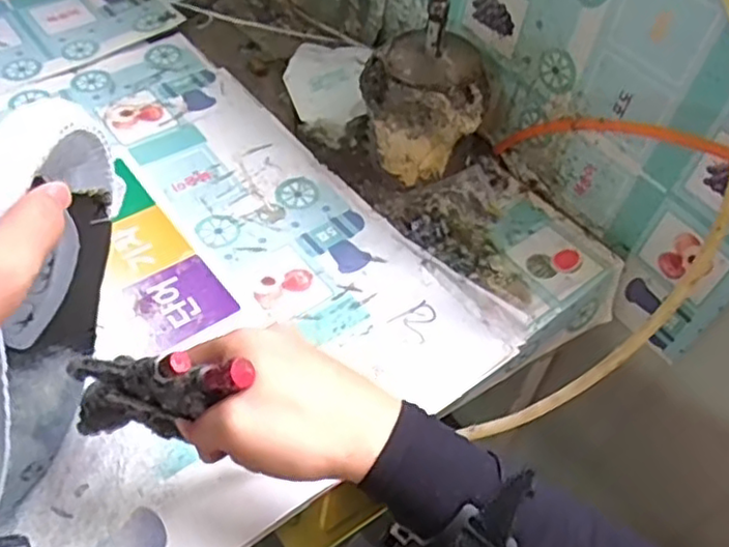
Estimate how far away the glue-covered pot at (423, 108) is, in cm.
61.6
